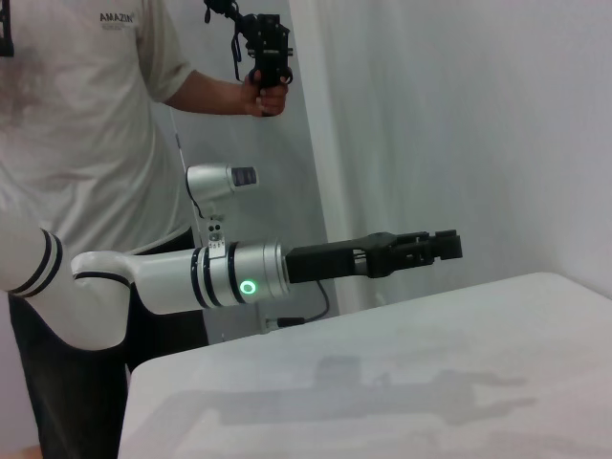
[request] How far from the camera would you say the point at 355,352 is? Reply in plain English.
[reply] That's 68.0 centimetres.
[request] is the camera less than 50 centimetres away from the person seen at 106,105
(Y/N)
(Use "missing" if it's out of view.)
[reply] N
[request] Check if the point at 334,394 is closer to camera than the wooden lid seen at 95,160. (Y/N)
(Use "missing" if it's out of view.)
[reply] missing
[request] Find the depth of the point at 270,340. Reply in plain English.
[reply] The camera is 74.0 centimetres from the point at 270,340.
